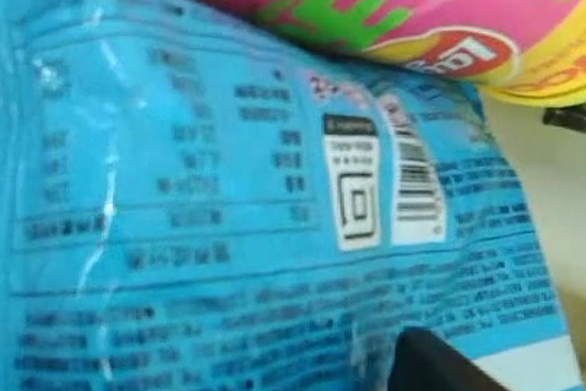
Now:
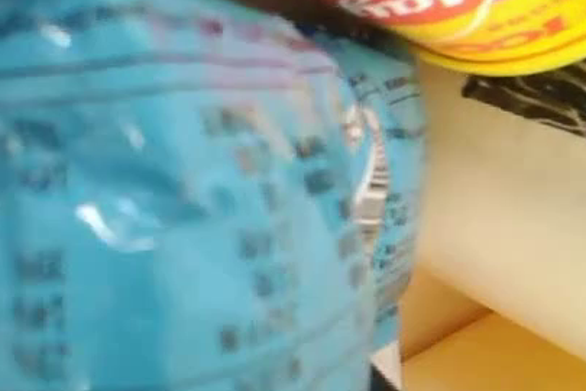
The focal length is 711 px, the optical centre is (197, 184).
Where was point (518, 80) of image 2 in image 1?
[585, 106]
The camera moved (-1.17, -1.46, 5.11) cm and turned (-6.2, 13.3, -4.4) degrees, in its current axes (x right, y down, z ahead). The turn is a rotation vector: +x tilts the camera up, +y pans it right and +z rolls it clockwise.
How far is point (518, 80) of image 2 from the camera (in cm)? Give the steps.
In image 1: (585, 106)
Lens distortion: small
Corrected for the turn = (585, 106) rotated by (6.2, -13.3, 4.4) degrees = (403, 59)
Parallax in x = 403 - 518 = -115 px
Pixels from centre = 403 - 197 = 206 px
Depth = (focal length * move right - pixels from centre * move ahead) / parallax = (711 * (-1.17) - 206 * 5.11) / (-115) = (-831.87 - 1052.66) / (-115) = -1884.53 / (-115) = 16.4 cm
